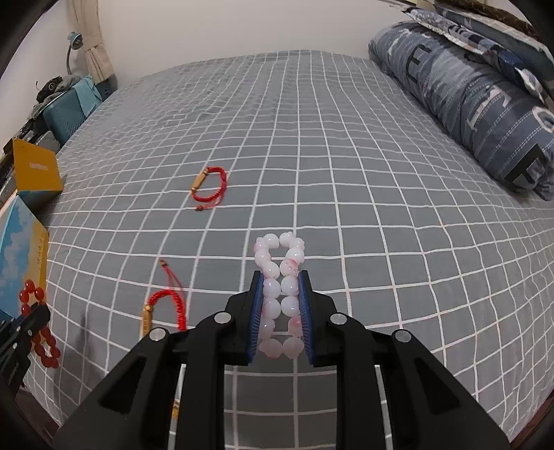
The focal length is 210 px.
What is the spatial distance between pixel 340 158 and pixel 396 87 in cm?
59.6

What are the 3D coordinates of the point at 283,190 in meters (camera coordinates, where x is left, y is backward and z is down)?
(-0.001, -0.272, -0.046)

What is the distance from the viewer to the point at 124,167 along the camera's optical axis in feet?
1.114

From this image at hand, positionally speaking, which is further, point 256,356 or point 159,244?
point 159,244

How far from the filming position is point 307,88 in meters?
0.559

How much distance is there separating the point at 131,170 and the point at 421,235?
0.489 metres

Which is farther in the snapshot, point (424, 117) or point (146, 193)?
point (424, 117)

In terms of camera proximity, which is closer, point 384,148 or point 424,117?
point 384,148

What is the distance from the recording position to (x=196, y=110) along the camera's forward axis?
0.490 m

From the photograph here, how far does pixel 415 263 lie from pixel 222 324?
0.684 feet

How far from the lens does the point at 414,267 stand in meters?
0.194

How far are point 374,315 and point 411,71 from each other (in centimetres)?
74.0

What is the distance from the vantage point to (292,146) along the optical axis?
347 millimetres

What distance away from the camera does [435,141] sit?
38.6 centimetres

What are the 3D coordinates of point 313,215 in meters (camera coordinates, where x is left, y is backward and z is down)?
(-0.036, -0.242, -0.012)

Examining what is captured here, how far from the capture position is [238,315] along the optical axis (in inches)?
3.04

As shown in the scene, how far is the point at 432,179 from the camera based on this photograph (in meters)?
0.283
